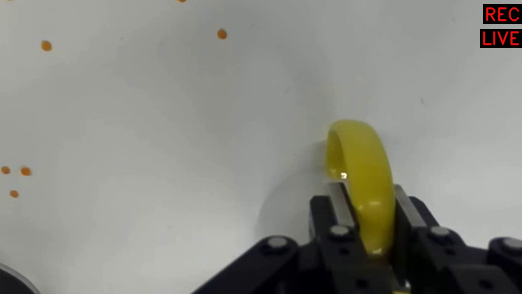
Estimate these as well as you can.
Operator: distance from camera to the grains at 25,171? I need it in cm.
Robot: About 22.9 cm.
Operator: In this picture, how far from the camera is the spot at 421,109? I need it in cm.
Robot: About 21.5 cm.
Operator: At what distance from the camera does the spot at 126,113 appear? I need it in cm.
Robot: About 21.7 cm.
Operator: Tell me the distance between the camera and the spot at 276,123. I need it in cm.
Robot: About 21.9 cm.
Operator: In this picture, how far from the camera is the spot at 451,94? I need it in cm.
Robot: About 21.2 cm.
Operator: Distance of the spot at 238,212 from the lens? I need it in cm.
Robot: About 24.0 cm.
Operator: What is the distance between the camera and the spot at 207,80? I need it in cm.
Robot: About 21.0 cm.
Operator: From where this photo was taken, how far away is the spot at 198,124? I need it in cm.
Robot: About 21.9 cm.
